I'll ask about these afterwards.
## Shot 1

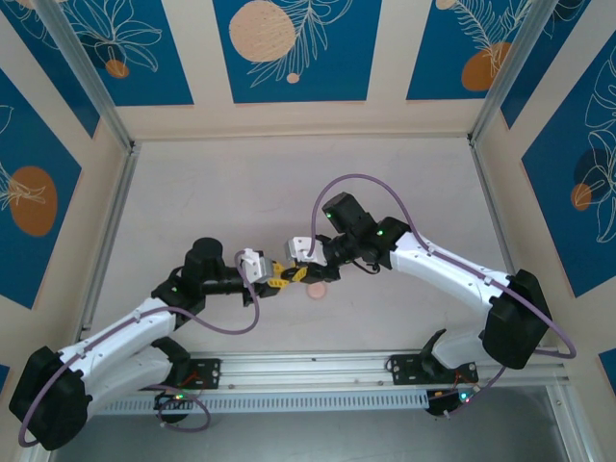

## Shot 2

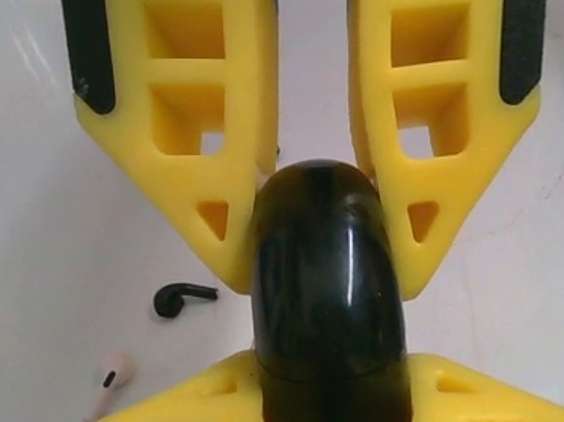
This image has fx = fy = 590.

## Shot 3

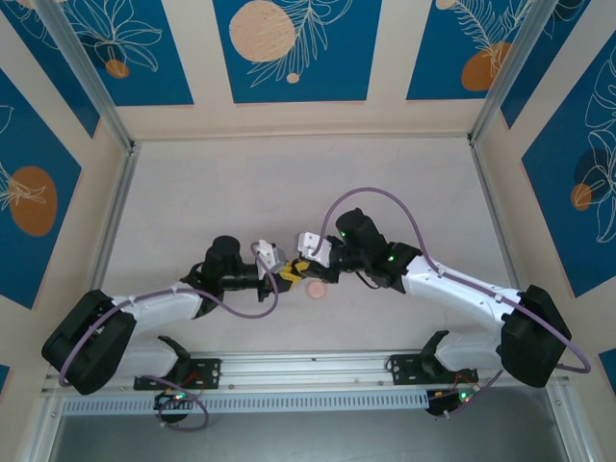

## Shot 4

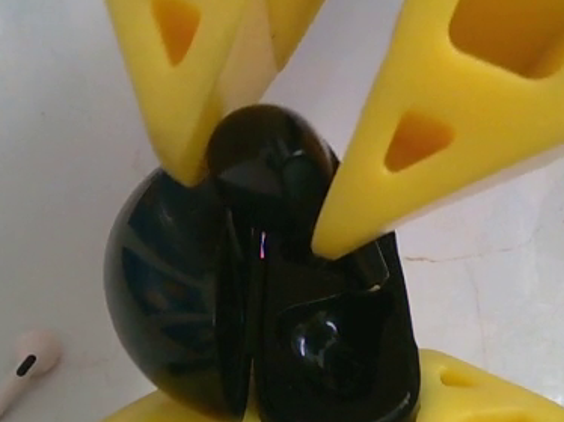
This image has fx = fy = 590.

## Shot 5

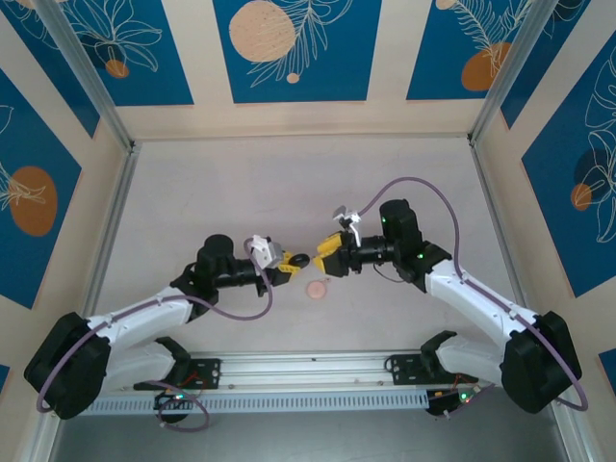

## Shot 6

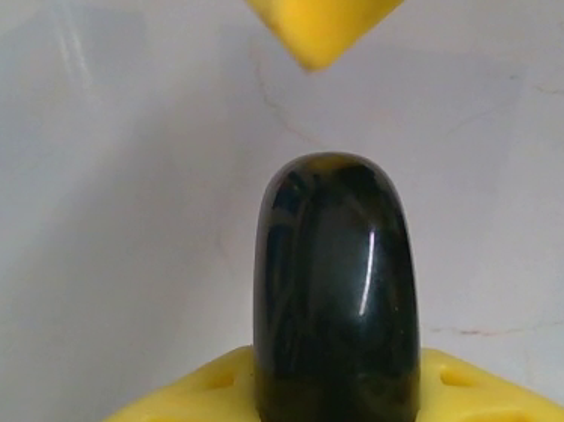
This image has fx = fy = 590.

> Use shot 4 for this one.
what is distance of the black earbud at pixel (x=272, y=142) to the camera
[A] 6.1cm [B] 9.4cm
[A] 6.1cm
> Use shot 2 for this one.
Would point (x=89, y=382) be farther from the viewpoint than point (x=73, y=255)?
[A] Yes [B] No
[B] No
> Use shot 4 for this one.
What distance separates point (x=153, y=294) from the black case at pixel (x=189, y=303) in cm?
0.5cm.
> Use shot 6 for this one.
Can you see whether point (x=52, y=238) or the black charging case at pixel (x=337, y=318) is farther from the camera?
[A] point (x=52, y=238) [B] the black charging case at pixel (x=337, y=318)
[A] point (x=52, y=238)
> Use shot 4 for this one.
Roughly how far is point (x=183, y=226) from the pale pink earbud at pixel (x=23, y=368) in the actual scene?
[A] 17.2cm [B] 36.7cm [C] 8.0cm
[A] 17.2cm
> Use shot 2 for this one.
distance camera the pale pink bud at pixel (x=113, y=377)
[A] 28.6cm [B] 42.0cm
[A] 28.6cm
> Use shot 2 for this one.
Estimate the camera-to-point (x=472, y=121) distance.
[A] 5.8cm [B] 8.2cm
[B] 8.2cm
